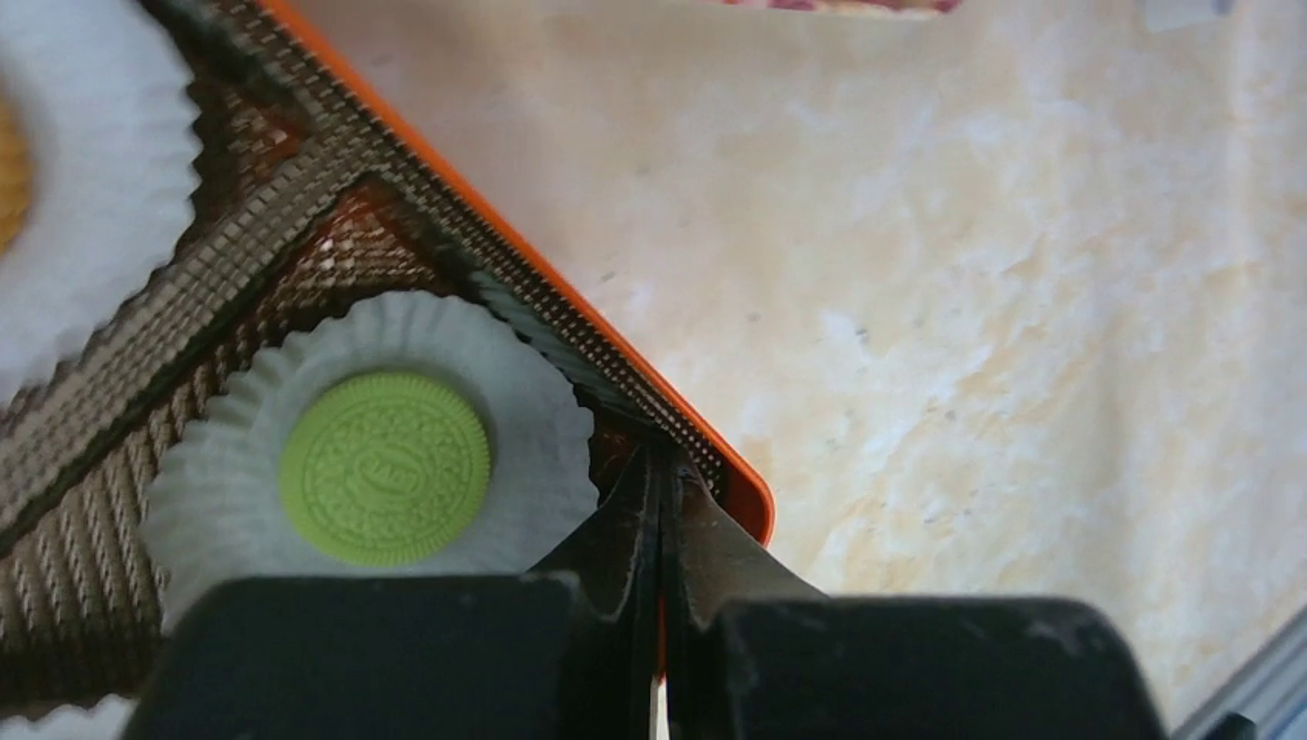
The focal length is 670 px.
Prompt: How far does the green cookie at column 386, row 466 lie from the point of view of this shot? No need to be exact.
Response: 0.14 meters

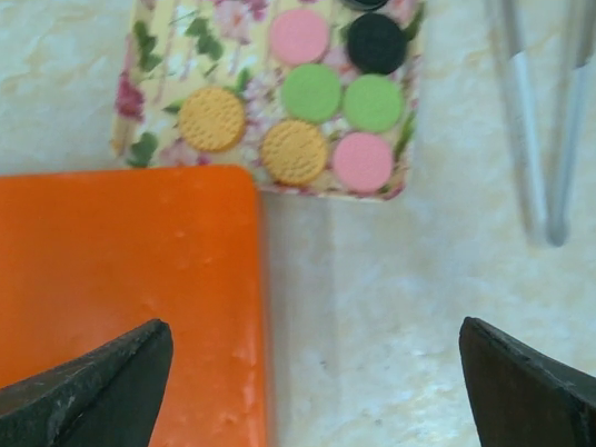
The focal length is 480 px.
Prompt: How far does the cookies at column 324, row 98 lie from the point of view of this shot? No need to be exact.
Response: 0.35 meters

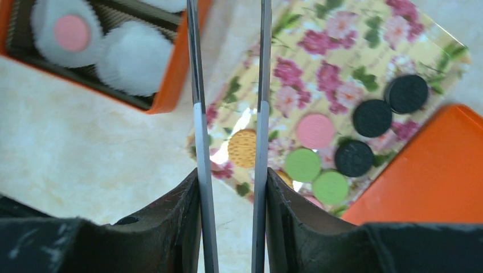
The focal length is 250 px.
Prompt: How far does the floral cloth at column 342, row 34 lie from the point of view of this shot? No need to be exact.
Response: 0.29 meters

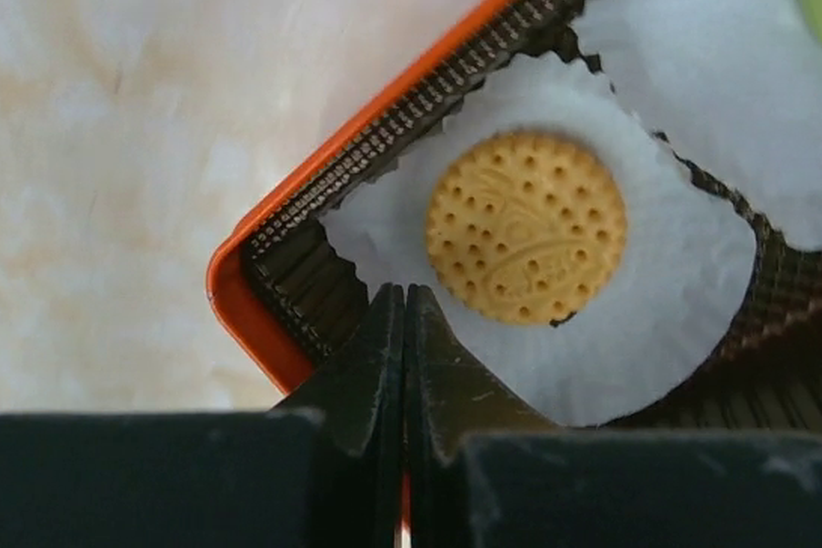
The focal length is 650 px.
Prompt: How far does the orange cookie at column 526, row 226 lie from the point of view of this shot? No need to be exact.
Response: 0.16 meters

